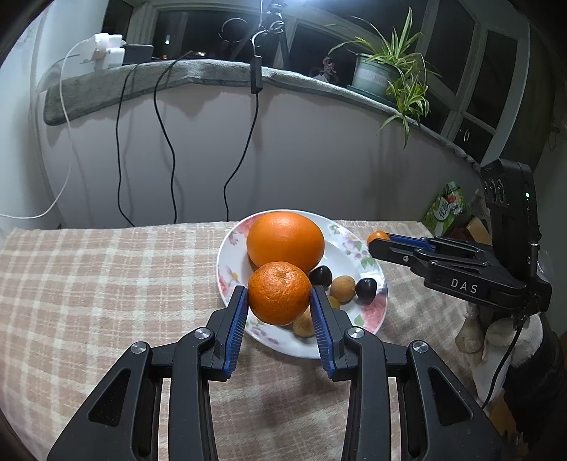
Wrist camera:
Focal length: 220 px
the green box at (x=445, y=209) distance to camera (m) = 0.637
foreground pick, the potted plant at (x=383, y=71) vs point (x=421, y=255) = point (x=421, y=255)
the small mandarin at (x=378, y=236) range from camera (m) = 0.193
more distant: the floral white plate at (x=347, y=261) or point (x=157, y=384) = floral white plate at (x=347, y=261)
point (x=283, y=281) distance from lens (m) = 0.115
